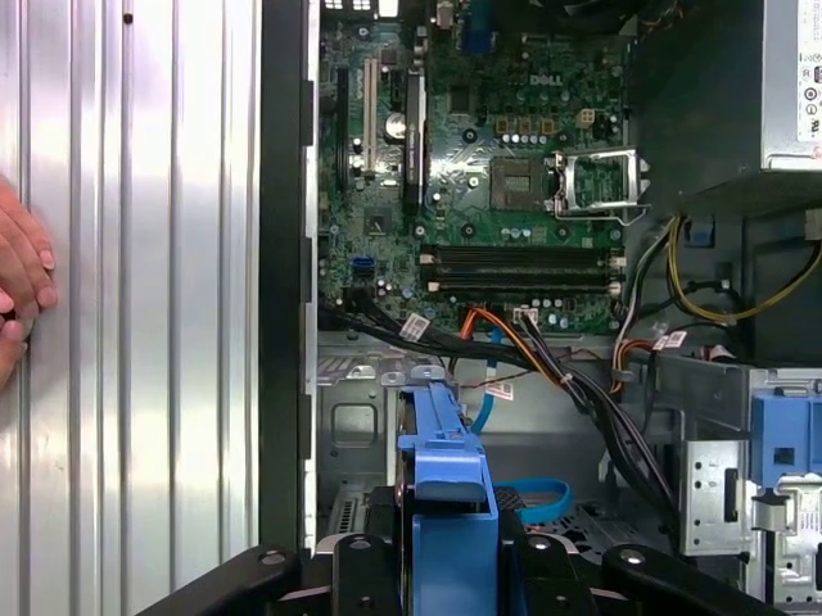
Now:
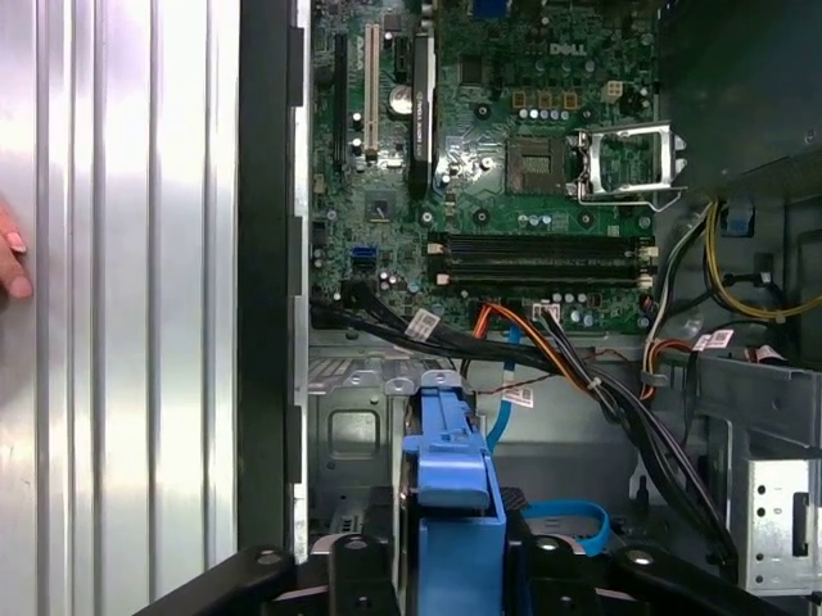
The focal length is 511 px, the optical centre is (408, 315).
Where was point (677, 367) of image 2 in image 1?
[644, 365]
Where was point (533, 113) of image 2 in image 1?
[515, 138]
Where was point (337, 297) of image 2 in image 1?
[339, 302]
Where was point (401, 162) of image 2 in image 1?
[396, 181]
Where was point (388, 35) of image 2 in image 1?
[385, 68]
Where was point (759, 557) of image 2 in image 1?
[696, 523]
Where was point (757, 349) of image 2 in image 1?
[711, 349]
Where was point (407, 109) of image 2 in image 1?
[402, 134]
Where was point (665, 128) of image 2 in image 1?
[632, 152]
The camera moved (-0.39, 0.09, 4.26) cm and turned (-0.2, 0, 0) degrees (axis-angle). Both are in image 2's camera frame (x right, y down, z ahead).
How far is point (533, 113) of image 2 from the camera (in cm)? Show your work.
In image 1: (515, 138)
Lens distortion: small
Corrected for the turn = (515, 138) rotated by (0.2, 0, 0) degrees = (515, 136)
Parallax in y = 136 - 113 = 23 px
Pixels from centre = 136 - 315 = -179 px
Depth = (focal length * move down - pixels from centre * move ahead) / parallax = (511 * 0.09 - (-179) * 4.26) / 23 = (45.99 - (-762.54)) / 23 = 808.53 / 23 = 35.2 cm
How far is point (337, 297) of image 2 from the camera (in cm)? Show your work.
In image 1: (339, 302)
Lens distortion: small
Corrected for the turn = (339, 302) rotated by (0.2, 0, 0) degrees = (339, 300)
Parallax in y = 300 - 297 = 3 px, too small to triangulate
Depth ~ 34.8 cm
